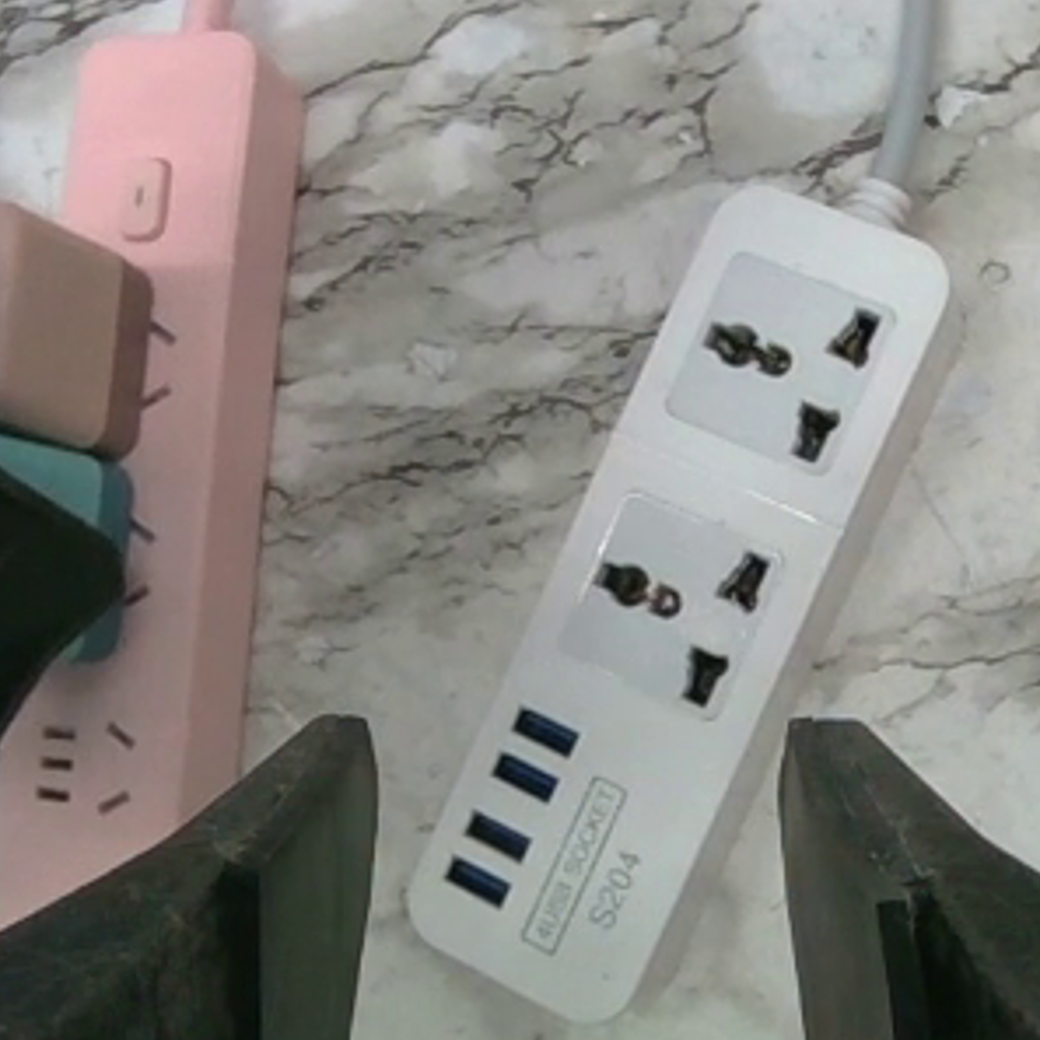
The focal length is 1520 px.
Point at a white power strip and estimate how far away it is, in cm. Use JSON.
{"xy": [810, 334], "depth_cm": 28.3}
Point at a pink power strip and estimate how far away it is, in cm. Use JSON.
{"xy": [180, 159], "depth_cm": 32.2}
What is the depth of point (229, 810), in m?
0.118
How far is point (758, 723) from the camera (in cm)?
27.9
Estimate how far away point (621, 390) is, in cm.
32.2
